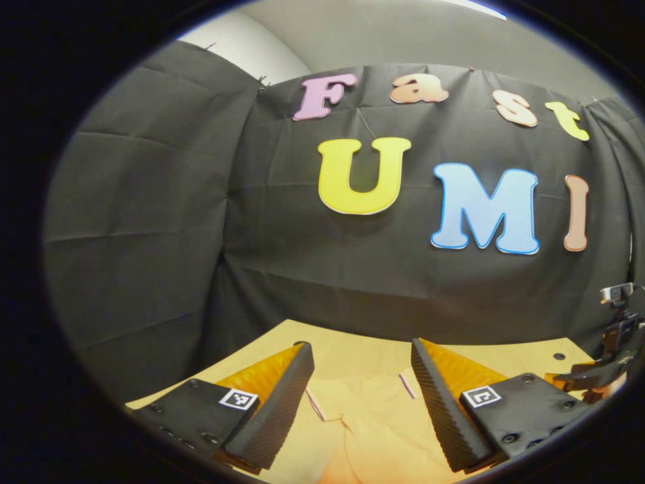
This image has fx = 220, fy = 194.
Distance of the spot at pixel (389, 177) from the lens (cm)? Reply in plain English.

Seen from the camera, the spot at pixel (389, 177) lies at a depth of 71.6 cm.

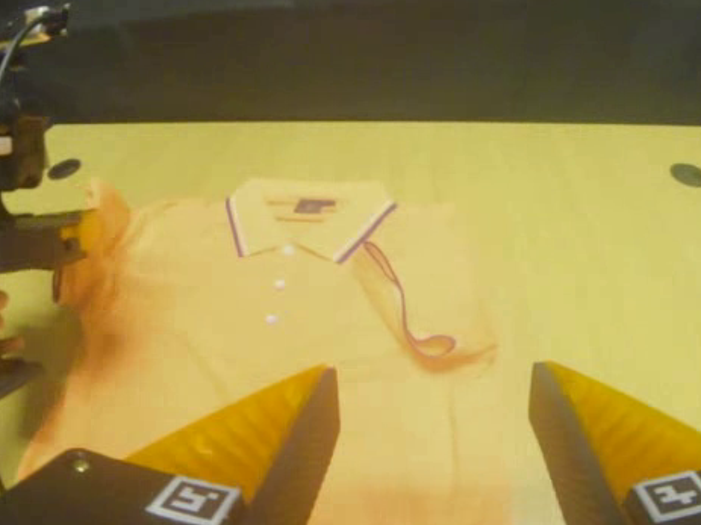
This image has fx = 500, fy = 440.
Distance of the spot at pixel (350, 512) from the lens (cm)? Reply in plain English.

Seen from the camera, the spot at pixel (350, 512) lies at a depth of 26.9 cm.

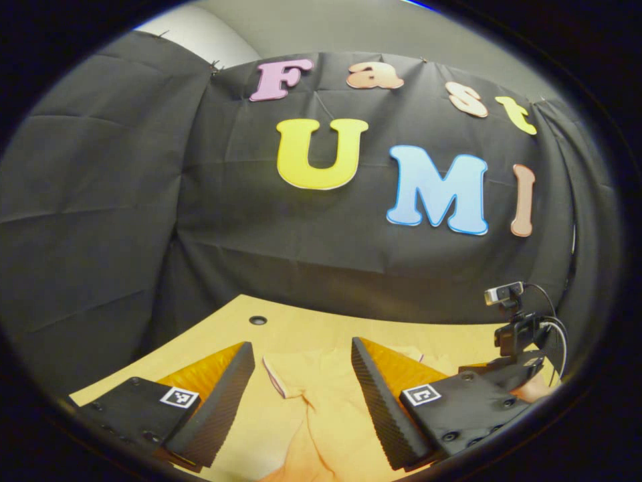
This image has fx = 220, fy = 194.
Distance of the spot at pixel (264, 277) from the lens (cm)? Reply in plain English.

Seen from the camera, the spot at pixel (264, 277) lies at a depth of 80.2 cm.

